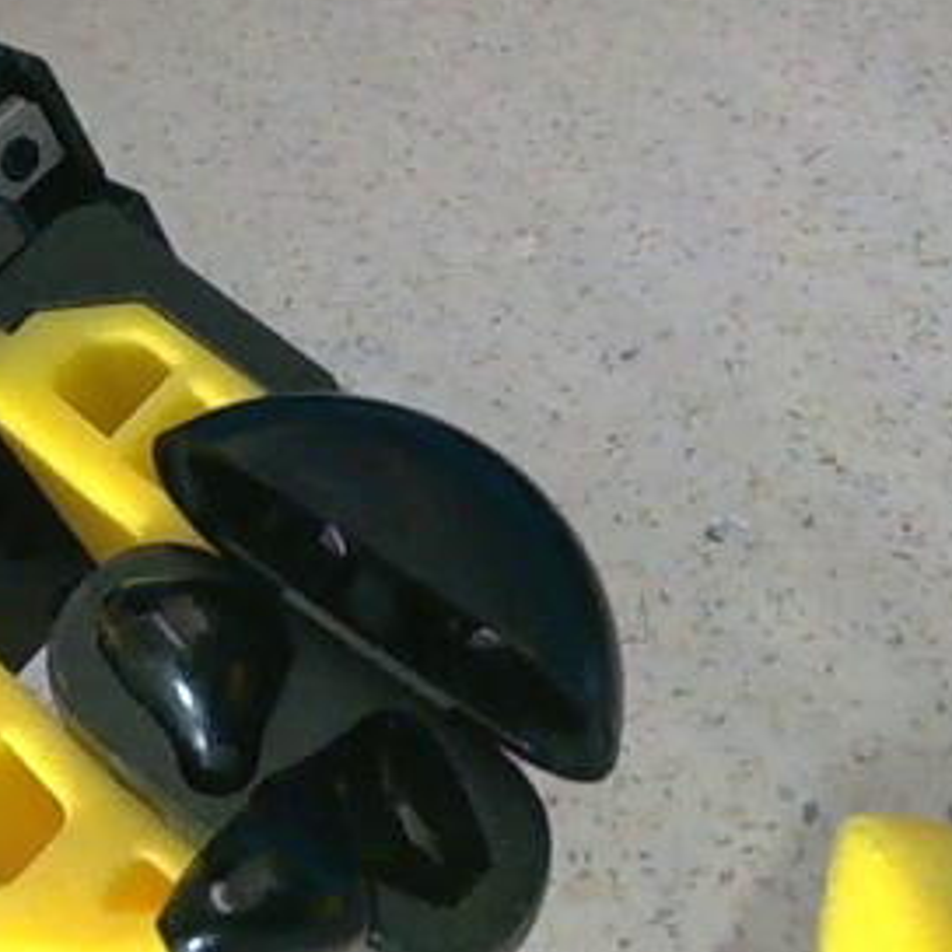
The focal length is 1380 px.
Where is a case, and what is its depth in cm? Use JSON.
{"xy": [463, 873], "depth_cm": 10.9}
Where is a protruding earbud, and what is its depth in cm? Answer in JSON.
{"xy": [271, 883], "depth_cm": 9.9}
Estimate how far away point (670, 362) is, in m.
0.36
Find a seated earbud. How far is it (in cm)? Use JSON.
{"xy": [194, 663], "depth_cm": 11.6}
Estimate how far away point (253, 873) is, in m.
0.10
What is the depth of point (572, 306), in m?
0.39
